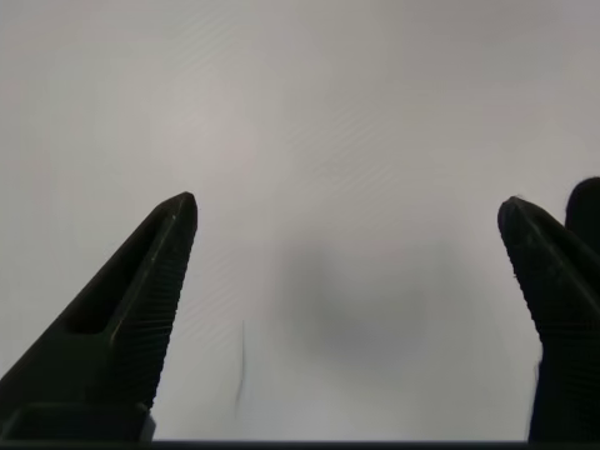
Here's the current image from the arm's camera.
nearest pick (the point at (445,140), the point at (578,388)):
The point at (578,388)
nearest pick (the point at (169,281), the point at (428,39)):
The point at (169,281)
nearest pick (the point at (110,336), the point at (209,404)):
The point at (110,336)
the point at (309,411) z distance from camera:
28 cm
